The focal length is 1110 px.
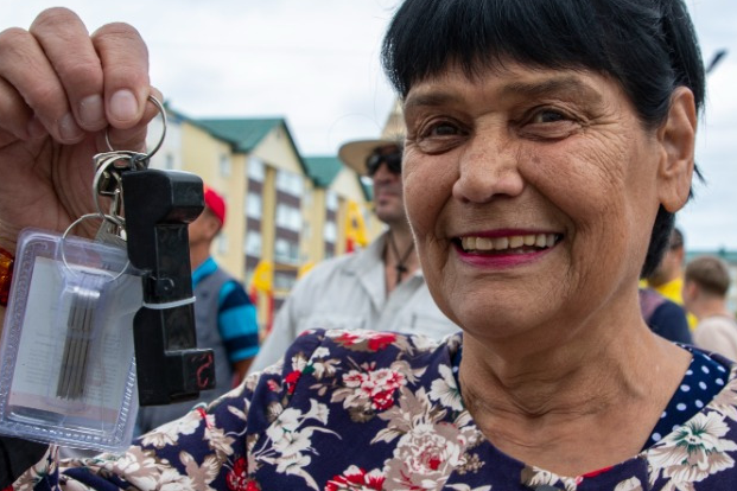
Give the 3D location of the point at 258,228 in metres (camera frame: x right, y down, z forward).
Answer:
(-6.42, -0.99, 65.82)

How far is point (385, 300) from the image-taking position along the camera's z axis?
432 centimetres

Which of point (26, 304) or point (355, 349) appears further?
point (355, 349)

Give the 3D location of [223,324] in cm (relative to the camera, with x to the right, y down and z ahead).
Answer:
(-65, 36, 509)

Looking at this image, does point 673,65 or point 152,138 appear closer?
point 152,138

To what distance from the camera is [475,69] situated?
153 cm

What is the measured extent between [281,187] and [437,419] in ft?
227

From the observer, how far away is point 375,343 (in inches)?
68.0

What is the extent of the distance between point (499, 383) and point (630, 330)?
0.76ft

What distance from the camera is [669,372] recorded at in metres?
1.68

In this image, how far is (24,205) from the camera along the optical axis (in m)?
1.35

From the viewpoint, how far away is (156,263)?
1.27 meters

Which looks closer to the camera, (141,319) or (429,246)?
(141,319)

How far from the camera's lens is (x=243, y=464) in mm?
1615

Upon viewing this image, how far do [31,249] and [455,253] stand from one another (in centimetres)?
57

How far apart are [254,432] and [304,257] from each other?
73.6 meters

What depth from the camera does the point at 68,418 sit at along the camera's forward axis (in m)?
1.32

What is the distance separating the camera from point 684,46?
5.54 feet

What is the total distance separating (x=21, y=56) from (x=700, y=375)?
105 cm

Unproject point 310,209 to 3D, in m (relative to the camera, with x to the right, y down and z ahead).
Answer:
(-3.80, -2.39, 74.28)

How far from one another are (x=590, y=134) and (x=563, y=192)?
0.09 meters
